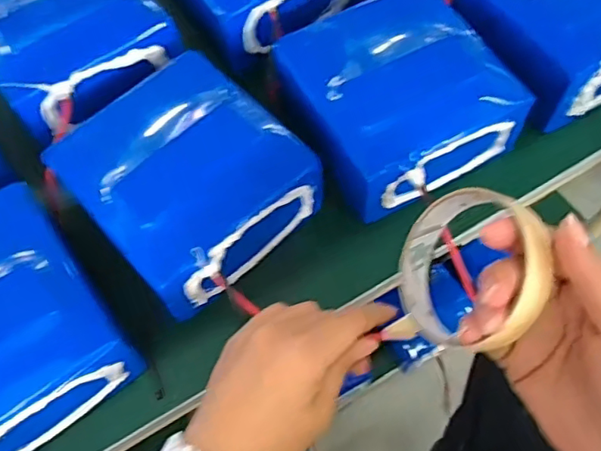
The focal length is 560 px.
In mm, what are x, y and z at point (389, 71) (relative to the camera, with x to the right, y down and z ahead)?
(67, -116, 423)

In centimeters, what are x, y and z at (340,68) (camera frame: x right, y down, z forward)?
(3.1, -12.1, 43.2)

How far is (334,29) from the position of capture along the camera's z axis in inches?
17.10

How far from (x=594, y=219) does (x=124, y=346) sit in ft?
2.90

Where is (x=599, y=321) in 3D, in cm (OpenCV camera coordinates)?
(13.1, 4.2, 24.5)

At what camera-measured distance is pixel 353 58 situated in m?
0.43

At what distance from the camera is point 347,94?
432 millimetres

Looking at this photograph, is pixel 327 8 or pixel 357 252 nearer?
pixel 357 252

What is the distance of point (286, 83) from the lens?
1.477 ft

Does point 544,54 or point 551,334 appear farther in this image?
point 544,54

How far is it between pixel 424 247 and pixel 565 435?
117mm

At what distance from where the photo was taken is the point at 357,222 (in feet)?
1.47

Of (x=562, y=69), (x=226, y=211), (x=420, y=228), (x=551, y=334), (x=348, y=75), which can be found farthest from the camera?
(x=562, y=69)

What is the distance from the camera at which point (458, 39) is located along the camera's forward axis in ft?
1.34

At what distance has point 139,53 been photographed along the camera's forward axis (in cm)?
44.6

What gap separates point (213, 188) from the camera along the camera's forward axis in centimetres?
38.9

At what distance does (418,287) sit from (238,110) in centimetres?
18.0

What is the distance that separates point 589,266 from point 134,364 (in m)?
0.29

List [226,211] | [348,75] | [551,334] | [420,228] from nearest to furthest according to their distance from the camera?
[551,334]
[420,228]
[226,211]
[348,75]

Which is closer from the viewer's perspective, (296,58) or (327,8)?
(296,58)

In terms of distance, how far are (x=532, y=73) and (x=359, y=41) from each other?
175 mm

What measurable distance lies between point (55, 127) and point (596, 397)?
416 mm

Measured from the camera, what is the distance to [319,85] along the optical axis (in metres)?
0.43
